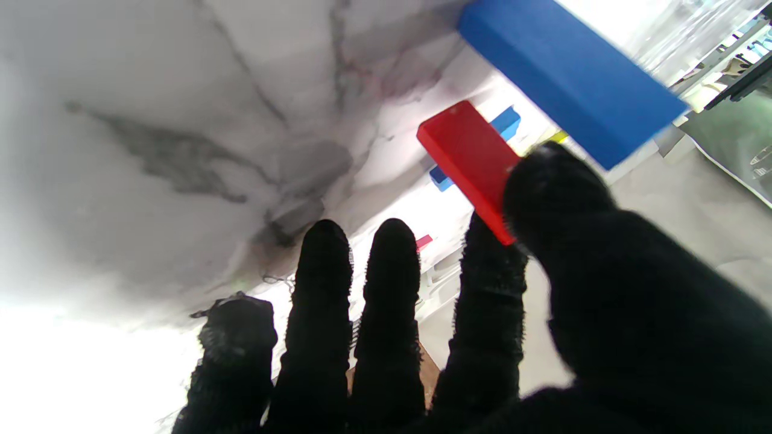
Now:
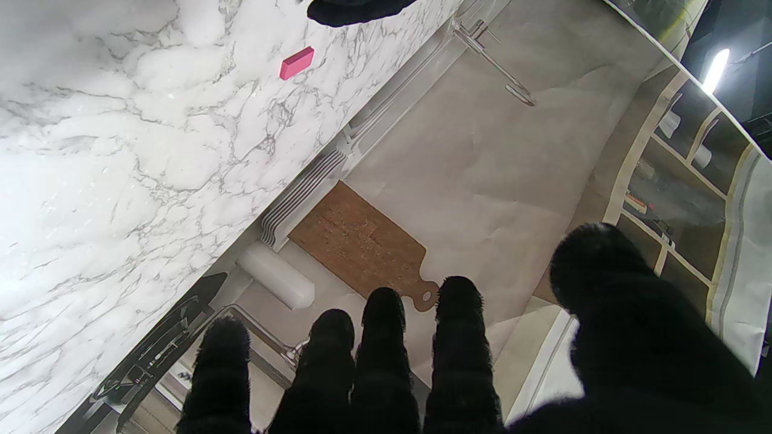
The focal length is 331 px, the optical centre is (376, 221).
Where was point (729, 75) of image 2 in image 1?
out of view
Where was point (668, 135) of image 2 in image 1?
out of view
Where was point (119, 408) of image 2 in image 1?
out of view
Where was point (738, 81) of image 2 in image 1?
out of view
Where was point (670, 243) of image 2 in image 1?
out of view
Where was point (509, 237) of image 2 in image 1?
out of view
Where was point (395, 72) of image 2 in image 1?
hidden
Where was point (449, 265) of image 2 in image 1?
out of view
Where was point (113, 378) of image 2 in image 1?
out of view
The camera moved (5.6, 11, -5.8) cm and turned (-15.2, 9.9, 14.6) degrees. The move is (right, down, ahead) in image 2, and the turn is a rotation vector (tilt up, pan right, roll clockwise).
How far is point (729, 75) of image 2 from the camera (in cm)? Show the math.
In image 1: out of view, so can't triangulate
Depth ~ 301.7 cm
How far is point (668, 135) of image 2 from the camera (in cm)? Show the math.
In image 1: out of view, so can't triangulate
Depth ~ 93.2 cm
